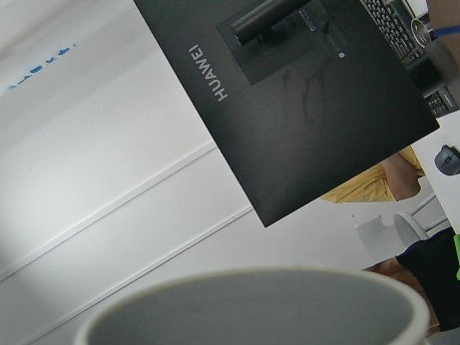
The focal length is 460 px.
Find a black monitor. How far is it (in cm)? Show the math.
Position in the image: (304, 104)
Edges: (190, 97), (358, 1)
Apparent size = √((358 - 190)² + (97 - 1)²) = 193 px
Physical size ≈ 31.1 cm
Depth = focal length · physical size / apparent size = 460 · 31.1 / 193 = 74.1 cm
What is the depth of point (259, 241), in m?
2.724
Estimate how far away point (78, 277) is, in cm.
276.3
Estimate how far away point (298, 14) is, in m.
0.750
